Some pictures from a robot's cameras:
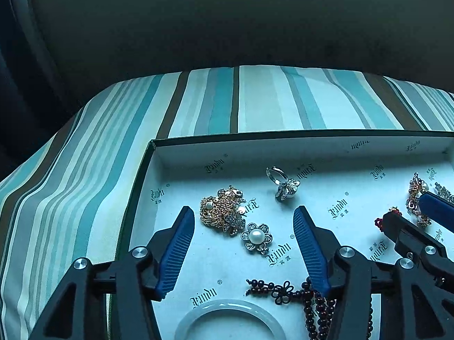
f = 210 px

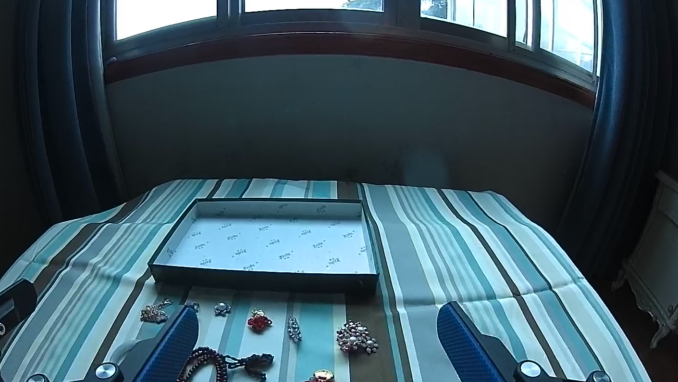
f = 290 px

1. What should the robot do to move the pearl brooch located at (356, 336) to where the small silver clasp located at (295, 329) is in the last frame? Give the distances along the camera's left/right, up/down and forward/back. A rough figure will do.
Left 7 cm, up 0 cm, forward 1 cm
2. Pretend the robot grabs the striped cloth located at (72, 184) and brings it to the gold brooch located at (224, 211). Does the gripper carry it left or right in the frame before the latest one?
Right
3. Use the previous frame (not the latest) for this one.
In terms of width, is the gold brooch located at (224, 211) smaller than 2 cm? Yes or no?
No
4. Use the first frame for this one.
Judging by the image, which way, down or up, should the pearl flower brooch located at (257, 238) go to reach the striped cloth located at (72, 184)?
Up
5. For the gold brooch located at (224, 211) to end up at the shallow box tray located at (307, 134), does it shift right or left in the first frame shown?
Right
